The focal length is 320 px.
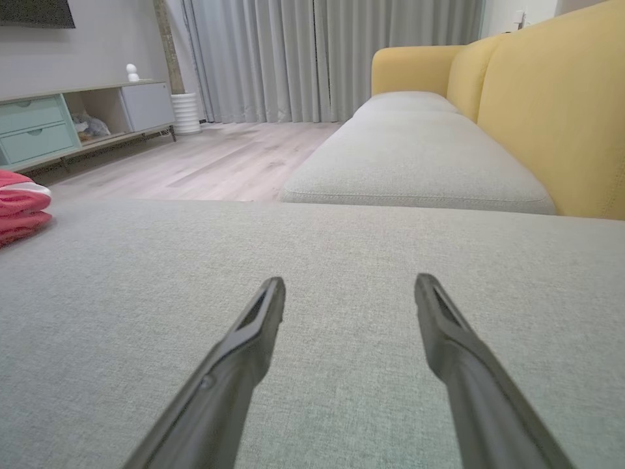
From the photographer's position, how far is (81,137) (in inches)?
95.21

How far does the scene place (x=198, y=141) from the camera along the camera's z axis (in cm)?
312.2

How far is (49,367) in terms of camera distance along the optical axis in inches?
8.99

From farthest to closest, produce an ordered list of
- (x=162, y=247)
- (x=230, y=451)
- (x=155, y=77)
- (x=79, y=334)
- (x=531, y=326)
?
(x=155, y=77) → (x=162, y=247) → (x=79, y=334) → (x=531, y=326) → (x=230, y=451)

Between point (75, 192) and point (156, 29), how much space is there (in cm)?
217.5

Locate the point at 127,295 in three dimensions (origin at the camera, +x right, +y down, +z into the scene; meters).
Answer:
(-0.160, 0.053, 0.289)

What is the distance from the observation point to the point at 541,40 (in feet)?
2.603

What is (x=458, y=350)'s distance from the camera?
0.238 feet

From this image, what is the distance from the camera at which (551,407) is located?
0.159 metres

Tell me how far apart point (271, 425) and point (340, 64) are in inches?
151.27

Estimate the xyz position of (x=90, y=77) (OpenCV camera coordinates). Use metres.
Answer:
(-1.693, -1.198, 2.661)

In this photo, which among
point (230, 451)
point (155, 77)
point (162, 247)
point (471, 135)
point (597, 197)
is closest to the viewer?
point (230, 451)

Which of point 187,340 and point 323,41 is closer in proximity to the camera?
point 187,340

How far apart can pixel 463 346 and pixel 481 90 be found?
169.8cm

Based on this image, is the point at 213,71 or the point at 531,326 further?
the point at 213,71

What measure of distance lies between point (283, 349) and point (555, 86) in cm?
82.0

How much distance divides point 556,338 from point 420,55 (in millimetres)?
2800

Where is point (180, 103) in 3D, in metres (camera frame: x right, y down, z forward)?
(-1.243, -1.229, 3.255)

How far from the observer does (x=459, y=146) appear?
2.559ft

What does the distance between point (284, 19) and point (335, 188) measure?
353.8 cm

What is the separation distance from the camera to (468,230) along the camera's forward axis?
34.8 centimetres

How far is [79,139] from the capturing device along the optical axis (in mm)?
2227
